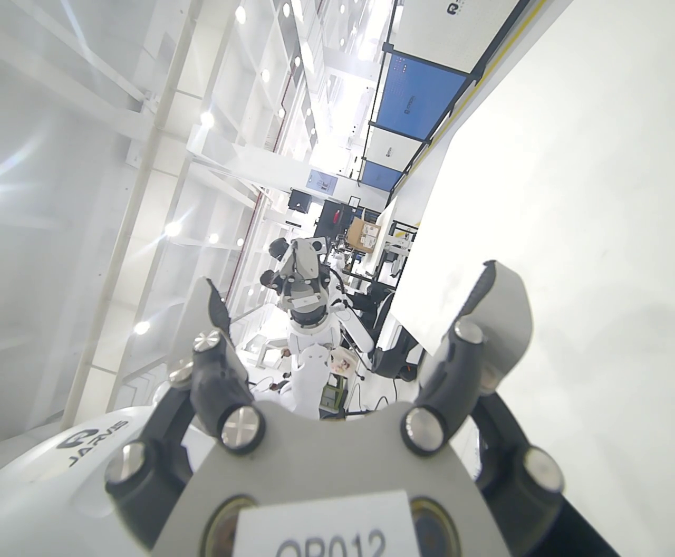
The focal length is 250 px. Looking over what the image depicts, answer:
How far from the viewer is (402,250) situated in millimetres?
2139

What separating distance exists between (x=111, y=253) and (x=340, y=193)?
15.201ft

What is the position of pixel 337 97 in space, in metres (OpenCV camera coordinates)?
(-0.114, -4.251, 6.036)

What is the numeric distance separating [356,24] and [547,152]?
7.46 metres

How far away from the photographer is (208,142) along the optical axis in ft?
15.77

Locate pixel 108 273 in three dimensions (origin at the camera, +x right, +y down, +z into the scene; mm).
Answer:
(-4021, 157, 4002)

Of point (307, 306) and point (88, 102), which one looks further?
point (88, 102)

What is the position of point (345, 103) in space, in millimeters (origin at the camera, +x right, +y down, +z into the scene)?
(103, -4149, 6086)

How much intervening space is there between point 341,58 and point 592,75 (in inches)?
278.13

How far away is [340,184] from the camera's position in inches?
227.76

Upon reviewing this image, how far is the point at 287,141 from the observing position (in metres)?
6.67

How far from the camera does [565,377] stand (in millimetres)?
194

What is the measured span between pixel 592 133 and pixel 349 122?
7005mm

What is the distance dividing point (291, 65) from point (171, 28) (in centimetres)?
318.8

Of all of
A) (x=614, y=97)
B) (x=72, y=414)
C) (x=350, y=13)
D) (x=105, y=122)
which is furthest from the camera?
(x=350, y=13)

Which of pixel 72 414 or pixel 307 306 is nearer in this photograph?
pixel 307 306

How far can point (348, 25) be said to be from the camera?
5.52 metres

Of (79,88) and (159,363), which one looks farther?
(159,363)

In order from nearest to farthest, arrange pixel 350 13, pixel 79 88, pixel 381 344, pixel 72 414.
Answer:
pixel 381 344 < pixel 79 88 < pixel 72 414 < pixel 350 13

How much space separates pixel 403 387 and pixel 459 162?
6.922ft

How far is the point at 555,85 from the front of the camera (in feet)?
1.09

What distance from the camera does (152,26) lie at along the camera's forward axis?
11.823 feet

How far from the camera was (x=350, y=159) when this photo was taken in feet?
20.48
